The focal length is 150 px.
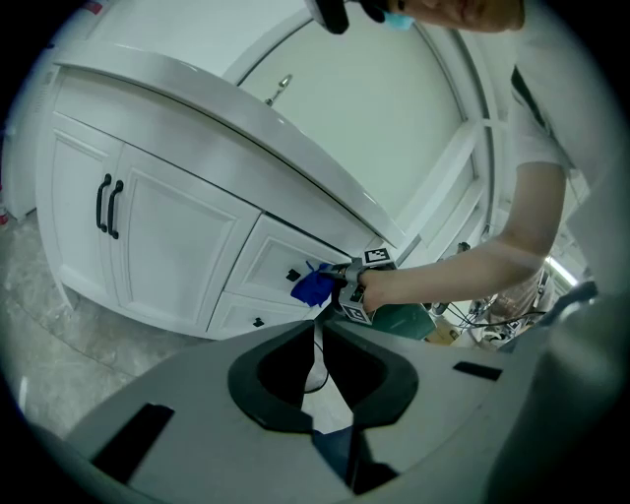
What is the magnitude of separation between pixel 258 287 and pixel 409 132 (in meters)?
1.395

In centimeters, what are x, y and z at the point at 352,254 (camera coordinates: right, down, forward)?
(10.1, 1.0, 41.5)

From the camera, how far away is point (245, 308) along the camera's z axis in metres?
0.383

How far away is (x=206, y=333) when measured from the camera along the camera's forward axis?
0.384 metres

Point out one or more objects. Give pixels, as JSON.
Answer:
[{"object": "sink cabinet", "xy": [147, 245]}]

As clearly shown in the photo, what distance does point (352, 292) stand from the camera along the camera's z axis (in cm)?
27.8

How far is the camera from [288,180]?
24.8cm

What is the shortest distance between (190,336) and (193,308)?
0.814 feet

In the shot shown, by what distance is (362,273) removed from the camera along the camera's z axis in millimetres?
295

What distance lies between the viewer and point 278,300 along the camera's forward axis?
1.351 ft

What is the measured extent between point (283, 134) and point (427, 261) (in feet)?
7.363

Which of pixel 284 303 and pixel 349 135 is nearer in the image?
pixel 284 303

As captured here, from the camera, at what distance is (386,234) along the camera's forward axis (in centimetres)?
35.7

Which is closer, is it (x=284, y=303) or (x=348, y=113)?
(x=284, y=303)

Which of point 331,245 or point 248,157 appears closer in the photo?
point 248,157

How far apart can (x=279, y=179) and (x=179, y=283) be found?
32.7cm

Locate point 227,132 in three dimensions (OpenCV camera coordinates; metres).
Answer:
(-0.136, -0.180, 0.170)

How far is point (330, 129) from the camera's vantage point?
724 millimetres
